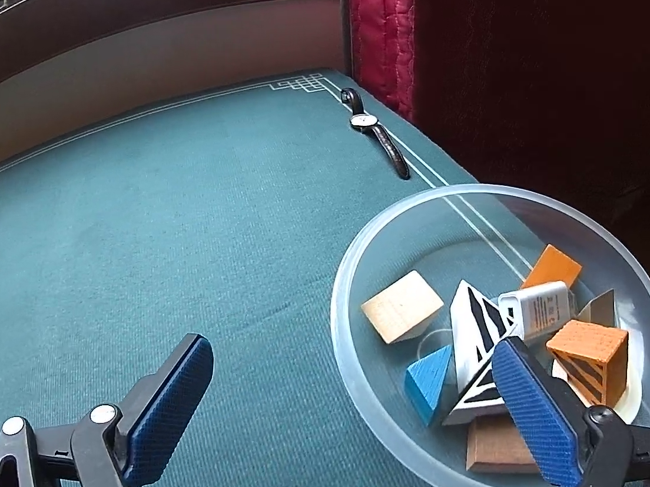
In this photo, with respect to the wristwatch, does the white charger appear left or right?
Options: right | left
right

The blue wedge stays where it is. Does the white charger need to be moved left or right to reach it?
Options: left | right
left

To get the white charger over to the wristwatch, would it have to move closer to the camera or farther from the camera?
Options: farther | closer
farther

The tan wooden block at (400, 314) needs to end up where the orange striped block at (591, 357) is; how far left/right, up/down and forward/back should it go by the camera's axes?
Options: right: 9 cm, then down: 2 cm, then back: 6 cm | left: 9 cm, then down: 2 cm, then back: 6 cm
right: 9 cm, then down: 2 cm, then back: 6 cm

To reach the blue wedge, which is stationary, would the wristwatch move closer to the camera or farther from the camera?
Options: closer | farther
closer

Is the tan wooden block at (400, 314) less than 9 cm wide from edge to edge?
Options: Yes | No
Yes

